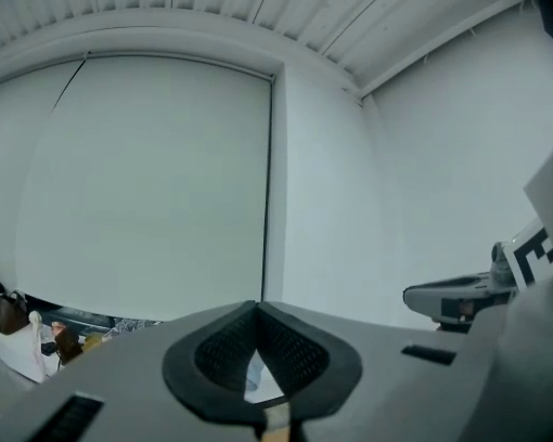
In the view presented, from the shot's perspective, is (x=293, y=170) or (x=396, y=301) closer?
(x=293, y=170)

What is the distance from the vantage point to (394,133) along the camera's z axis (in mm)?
1458

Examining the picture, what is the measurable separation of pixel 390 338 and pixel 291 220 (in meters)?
0.908

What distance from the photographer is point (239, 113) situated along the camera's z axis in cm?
115.7

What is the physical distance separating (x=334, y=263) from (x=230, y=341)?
43.81 inches

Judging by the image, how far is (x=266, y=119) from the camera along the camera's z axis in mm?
1272

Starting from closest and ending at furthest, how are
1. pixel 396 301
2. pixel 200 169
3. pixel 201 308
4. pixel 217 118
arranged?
1. pixel 201 308
2. pixel 200 169
3. pixel 217 118
4. pixel 396 301

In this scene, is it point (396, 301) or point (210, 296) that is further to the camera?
point (396, 301)

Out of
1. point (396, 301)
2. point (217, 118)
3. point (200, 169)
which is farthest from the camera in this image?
point (396, 301)

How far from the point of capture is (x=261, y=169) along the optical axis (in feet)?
3.851

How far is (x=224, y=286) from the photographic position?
93.8 cm

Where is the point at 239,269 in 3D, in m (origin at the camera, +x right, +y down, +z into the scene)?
(-0.233, 0.308, 0.997)

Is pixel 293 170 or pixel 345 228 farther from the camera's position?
pixel 345 228

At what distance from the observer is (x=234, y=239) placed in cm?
100.9

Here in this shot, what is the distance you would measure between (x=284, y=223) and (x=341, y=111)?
138.2cm

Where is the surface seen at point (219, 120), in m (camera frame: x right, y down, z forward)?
(-0.408, -0.754, 1.067)

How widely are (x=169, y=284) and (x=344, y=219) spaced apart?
123.5cm

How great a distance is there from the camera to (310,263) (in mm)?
988

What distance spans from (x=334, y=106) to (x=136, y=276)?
212.0cm

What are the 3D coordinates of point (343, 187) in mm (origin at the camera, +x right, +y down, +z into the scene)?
(519, -255, 1237)

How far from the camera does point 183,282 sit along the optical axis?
82.7cm

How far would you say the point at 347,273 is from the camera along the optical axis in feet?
3.731

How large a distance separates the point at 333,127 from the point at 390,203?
89.6 cm
